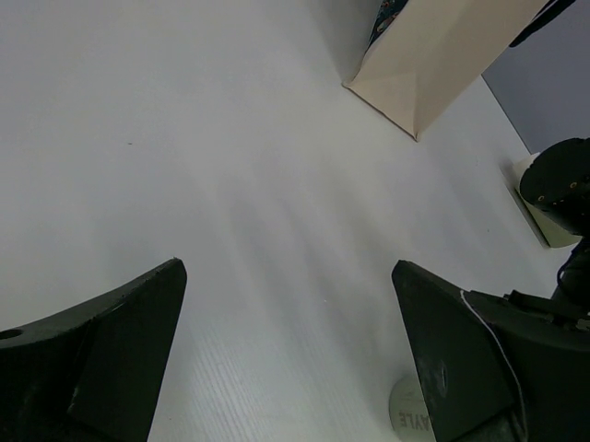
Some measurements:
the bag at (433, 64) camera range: 19in
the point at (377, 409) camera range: 15in
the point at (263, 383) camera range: 13in
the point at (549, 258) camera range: 23in
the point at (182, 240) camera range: 14in
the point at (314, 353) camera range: 14in
